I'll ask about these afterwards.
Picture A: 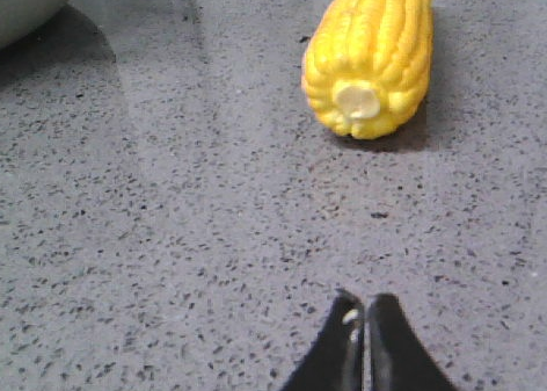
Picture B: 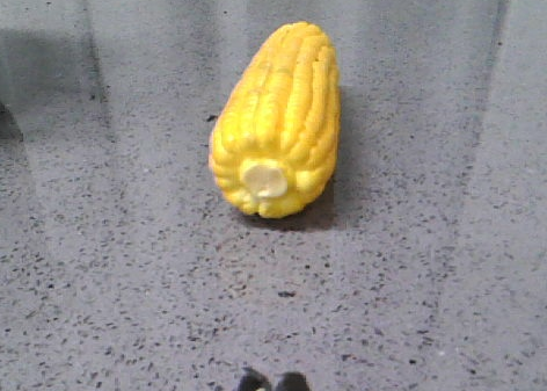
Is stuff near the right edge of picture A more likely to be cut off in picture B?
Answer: no
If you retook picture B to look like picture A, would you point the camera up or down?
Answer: down
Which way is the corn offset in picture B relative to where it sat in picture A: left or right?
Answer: left
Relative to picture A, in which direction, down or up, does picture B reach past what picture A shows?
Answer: up
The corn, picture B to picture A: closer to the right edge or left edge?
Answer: right edge
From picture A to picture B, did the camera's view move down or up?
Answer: up
